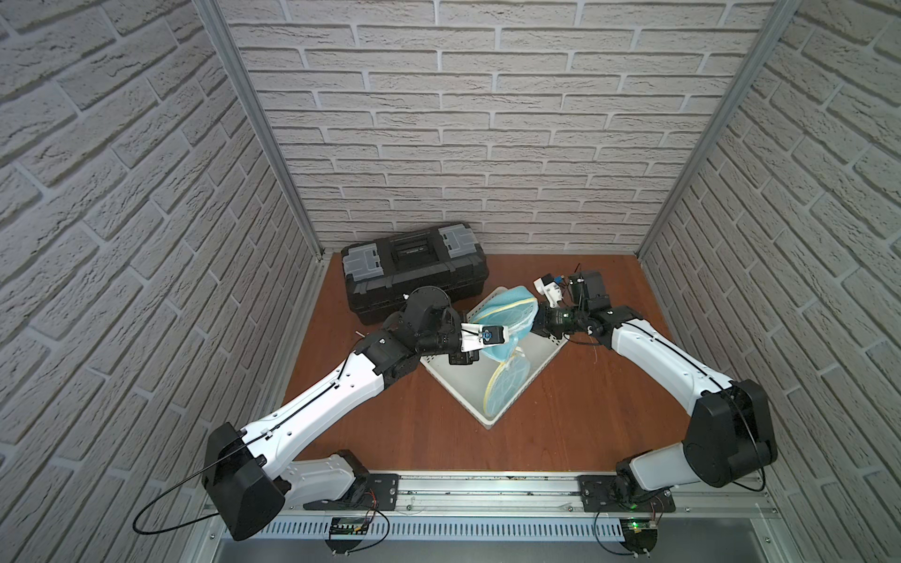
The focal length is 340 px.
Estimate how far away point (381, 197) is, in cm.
109.1
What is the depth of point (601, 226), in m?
1.185
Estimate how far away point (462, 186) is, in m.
1.065
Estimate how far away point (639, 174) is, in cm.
102.9
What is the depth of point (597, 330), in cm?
62.5
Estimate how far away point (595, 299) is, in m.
0.674
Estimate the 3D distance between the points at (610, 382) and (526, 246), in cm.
55.8
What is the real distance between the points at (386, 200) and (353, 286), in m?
0.343
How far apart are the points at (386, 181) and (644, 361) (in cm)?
85.4
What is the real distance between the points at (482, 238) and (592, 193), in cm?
39.1
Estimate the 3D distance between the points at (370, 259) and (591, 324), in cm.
61.8
